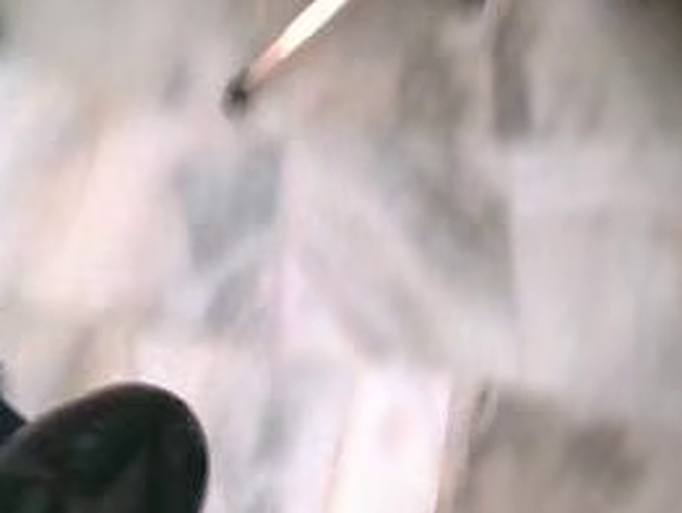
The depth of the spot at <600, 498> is 1118 millimeters.
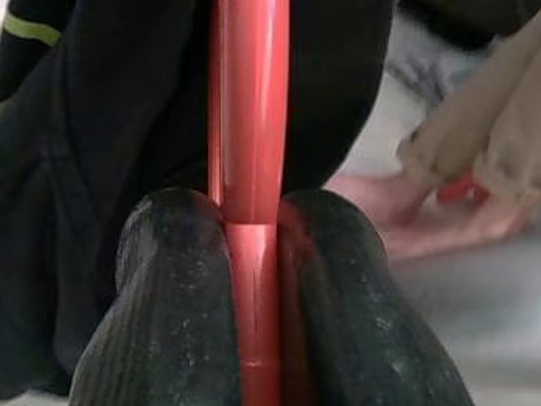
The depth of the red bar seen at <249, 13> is 85 millimeters.
